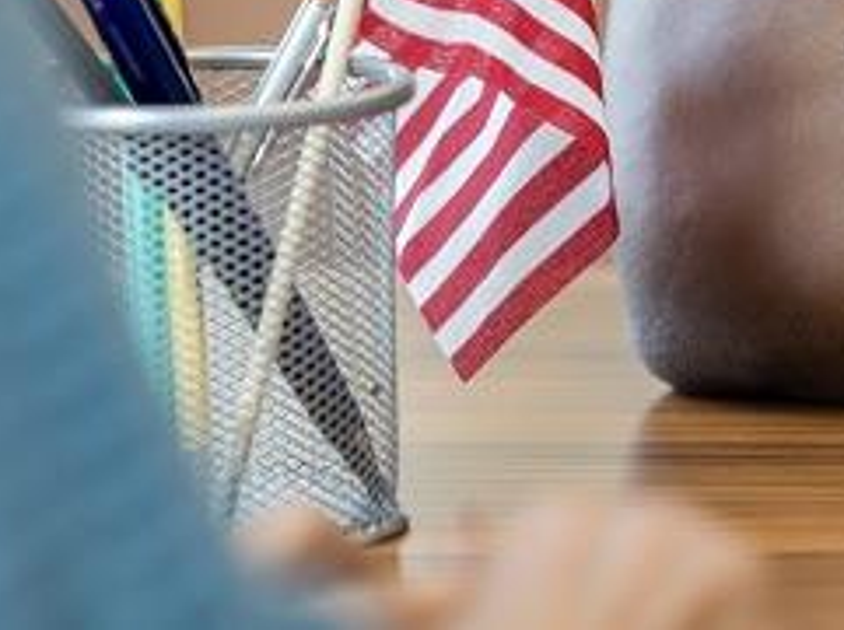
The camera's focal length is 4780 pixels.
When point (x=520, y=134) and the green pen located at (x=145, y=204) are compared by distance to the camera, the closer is the green pen located at (x=145, y=204).
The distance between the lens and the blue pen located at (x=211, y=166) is 1072 mm.
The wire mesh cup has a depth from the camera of 1075 mm.
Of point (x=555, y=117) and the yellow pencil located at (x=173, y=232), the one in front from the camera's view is the yellow pencil located at (x=173, y=232).
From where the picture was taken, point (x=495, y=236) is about 1222 mm away.
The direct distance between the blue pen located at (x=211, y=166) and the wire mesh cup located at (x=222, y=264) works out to 23 mm.
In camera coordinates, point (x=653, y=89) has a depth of 1391 mm.
